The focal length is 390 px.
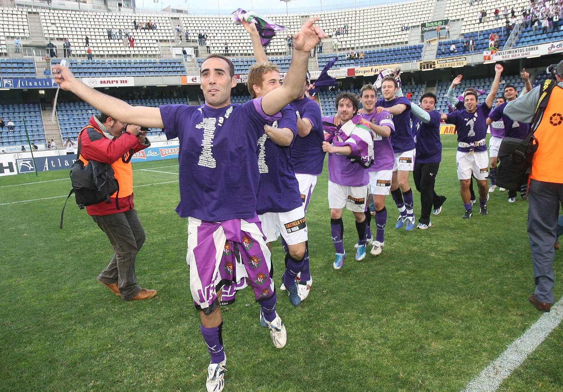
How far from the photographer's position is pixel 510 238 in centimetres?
597

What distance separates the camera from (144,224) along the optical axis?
838cm

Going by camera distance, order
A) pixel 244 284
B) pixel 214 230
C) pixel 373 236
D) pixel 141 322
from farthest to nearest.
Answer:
pixel 373 236 > pixel 141 322 > pixel 244 284 > pixel 214 230

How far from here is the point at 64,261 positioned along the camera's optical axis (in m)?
6.24

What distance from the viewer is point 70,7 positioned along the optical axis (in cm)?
3981

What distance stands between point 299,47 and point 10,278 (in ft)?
18.2

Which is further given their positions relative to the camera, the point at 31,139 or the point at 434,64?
the point at 434,64

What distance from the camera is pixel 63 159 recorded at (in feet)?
68.4

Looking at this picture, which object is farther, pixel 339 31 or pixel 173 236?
pixel 339 31

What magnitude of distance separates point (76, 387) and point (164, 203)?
761 centimetres

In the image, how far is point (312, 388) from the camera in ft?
9.53

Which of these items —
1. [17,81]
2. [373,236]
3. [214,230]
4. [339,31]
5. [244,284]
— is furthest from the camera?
[339,31]

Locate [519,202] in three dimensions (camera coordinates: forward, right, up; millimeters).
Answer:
(8242, 5010, -138)

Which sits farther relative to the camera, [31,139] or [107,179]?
[31,139]

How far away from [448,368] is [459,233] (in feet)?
12.7

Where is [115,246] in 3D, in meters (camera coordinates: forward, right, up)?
(4.52, -1.91, -0.59)

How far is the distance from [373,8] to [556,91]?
42519 millimetres

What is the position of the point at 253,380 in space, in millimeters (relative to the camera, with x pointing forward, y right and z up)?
(3055, -219, -1439)

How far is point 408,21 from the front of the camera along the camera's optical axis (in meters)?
38.0

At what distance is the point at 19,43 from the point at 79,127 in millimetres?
8455

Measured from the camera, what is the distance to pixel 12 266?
609cm

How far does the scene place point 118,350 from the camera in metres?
3.62

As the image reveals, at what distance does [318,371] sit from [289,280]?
117 cm
